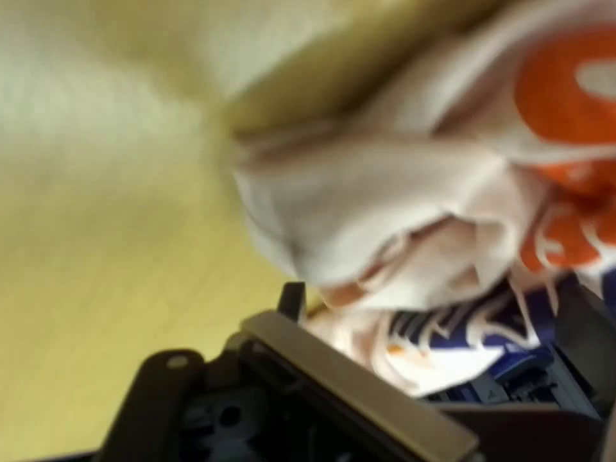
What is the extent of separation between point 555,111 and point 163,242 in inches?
5.36

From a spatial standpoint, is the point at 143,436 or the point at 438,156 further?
the point at 438,156

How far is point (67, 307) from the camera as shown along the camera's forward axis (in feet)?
0.628

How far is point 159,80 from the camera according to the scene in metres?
0.124

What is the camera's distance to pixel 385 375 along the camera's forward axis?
0.255 meters

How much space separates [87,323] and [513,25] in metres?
0.194

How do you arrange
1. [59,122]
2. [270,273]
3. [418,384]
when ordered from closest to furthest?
[59,122] < [270,273] < [418,384]

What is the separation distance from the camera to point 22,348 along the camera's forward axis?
20.4 centimetres

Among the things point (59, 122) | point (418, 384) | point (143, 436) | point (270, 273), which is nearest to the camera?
point (143, 436)

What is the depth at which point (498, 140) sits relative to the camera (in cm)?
12.8

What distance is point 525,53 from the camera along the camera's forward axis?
0.134 m

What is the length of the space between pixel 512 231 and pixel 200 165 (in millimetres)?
106

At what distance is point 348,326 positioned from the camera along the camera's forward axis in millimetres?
254

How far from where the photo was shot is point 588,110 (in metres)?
0.120

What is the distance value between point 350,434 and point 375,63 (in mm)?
105

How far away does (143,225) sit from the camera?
167 mm

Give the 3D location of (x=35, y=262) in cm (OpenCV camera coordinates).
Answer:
(-9.1, 1.1, 16.6)

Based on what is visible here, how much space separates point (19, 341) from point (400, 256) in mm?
157

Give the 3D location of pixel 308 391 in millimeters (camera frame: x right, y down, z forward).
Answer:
(0, 31, 90)

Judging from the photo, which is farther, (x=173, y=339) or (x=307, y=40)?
(x=173, y=339)

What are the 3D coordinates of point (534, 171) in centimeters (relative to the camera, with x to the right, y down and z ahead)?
(7.3, -1.9, 14.7)

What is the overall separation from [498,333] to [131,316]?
0.506 feet
